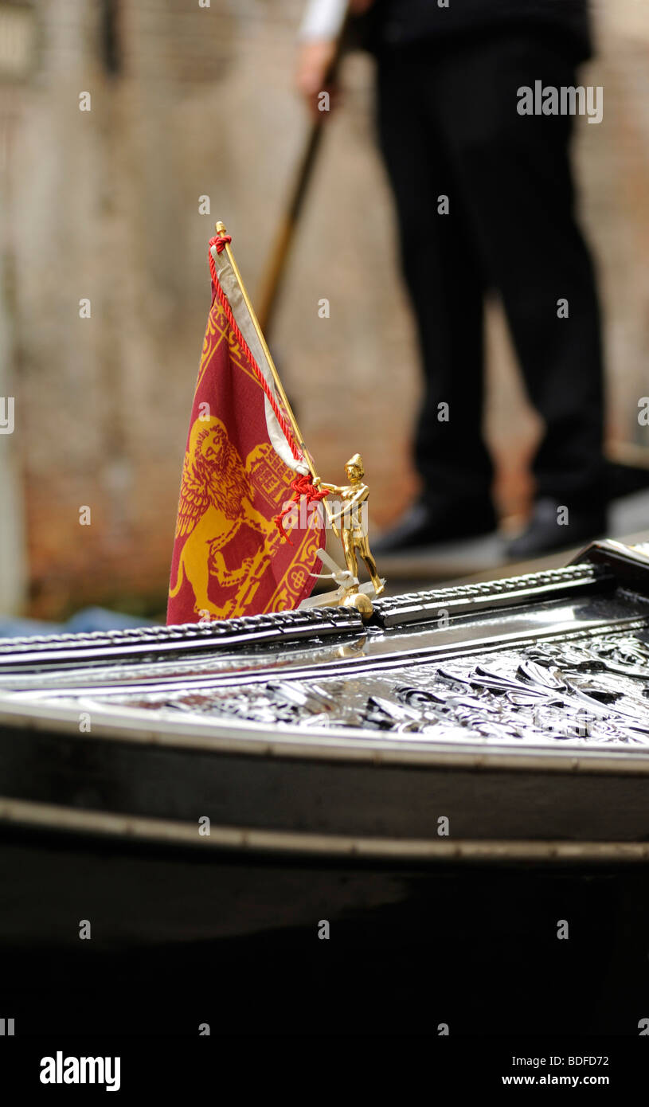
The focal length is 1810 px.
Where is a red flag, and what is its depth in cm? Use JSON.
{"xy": [240, 479], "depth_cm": 182.3}
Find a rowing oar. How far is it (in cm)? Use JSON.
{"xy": [295, 201], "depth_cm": 348.2}
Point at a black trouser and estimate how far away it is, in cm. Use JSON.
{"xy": [492, 252], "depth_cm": 313.6}
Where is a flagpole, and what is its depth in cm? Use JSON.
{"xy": [269, 357], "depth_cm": 179.5}
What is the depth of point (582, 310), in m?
3.133
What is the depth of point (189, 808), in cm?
144.6
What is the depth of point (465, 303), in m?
3.431
